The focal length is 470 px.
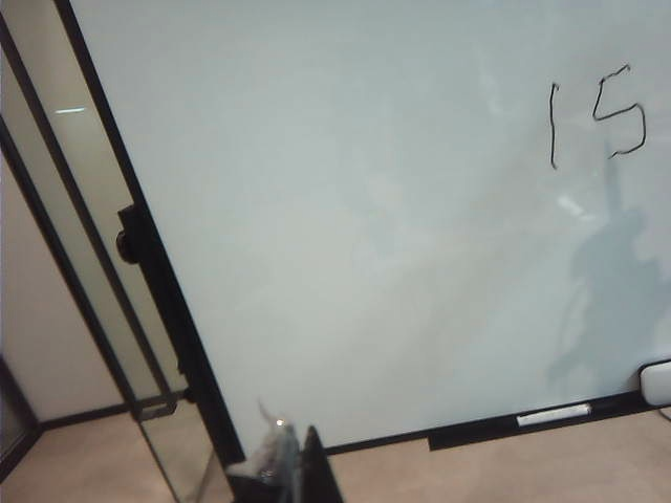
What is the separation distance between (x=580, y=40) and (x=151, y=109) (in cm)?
52.8

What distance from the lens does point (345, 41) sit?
1.873ft

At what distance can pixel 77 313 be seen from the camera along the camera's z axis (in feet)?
6.837

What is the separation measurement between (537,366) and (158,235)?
577 millimetres

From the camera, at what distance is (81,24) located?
57.0 centimetres

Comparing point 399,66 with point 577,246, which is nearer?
point 399,66

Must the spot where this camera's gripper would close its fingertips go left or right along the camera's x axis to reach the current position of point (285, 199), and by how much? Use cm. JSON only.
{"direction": "left", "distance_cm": 7.0}

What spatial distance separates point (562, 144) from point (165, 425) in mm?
1526

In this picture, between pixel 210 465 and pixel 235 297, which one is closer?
pixel 235 297

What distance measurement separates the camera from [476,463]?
1525mm

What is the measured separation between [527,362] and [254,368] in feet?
1.342

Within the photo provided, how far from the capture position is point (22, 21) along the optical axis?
121.2cm

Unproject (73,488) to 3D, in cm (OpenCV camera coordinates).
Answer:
(-107.8, 94.1, 189.7)

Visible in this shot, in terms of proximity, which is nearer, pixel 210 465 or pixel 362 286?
pixel 362 286

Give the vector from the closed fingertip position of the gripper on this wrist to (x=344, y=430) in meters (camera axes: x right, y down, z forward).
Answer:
(0.009, 0.243, 0.660)

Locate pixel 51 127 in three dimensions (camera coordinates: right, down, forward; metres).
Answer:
(-0.805, -0.345, 1.315)

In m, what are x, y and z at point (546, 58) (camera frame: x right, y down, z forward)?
(0.242, -0.233, 0.574)

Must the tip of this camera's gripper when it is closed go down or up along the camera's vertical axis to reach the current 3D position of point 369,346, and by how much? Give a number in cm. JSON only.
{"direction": "down", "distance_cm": 10.1}

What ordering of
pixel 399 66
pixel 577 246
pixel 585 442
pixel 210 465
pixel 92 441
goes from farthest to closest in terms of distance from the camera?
pixel 92 441
pixel 210 465
pixel 585 442
pixel 577 246
pixel 399 66

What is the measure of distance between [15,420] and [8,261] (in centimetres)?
79.6

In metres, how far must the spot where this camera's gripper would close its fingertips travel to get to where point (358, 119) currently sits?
0.547

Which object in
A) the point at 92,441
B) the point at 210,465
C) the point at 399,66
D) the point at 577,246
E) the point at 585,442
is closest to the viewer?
the point at 399,66

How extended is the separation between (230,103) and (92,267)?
105.3 centimetres

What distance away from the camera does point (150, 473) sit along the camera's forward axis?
1.869m

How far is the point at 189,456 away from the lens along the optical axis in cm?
174.5

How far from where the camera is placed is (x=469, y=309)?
68.3 centimetres

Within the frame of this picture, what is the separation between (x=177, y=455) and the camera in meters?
1.666
